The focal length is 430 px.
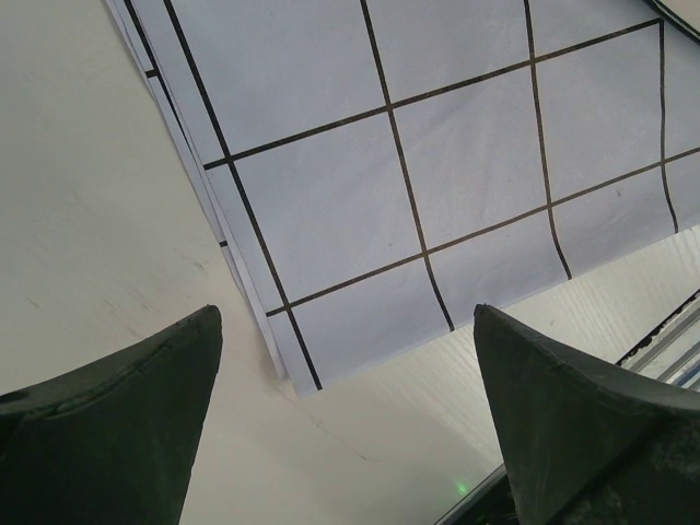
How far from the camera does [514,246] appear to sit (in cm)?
25.8

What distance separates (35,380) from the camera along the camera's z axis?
21.5 cm

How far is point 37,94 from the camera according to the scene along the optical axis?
17.8 centimetres

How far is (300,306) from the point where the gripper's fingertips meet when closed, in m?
0.092

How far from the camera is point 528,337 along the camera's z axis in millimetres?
110

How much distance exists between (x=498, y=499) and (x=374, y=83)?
1.008 ft

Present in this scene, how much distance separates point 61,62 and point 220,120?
6.6 centimetres

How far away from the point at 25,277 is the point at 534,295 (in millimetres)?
282

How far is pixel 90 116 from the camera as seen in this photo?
0.607 ft

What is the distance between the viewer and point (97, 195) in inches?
7.70

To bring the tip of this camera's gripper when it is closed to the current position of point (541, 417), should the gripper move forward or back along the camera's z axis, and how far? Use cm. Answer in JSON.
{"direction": "back", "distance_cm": 5.2}

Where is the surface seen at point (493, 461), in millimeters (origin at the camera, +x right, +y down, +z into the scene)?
(104, 147, 313)

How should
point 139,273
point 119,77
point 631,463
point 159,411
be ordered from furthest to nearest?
point 139,273
point 119,77
point 159,411
point 631,463

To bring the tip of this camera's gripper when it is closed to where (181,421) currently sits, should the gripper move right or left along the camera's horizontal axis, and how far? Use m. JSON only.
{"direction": "left", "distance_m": 0.044}

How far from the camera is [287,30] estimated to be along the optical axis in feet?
0.633

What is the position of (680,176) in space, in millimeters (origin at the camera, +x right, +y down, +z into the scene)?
(212, -56, 272)

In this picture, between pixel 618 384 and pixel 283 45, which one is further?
pixel 283 45

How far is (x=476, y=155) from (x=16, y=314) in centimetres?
24.7

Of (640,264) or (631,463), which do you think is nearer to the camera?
(631,463)

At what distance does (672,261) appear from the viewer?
0.964 ft

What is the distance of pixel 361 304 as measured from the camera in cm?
24.6

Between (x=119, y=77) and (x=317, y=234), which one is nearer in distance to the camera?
(x=119, y=77)

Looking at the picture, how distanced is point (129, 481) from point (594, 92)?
0.910 feet

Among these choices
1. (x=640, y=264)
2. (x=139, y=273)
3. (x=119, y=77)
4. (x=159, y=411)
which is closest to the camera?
(x=159, y=411)

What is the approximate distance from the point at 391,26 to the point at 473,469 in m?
0.295

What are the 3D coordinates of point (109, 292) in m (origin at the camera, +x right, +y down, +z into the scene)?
(-0.121, 0.015, 0.210)

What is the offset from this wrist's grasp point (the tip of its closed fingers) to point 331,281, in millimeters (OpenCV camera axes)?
(-10, -8, 88)
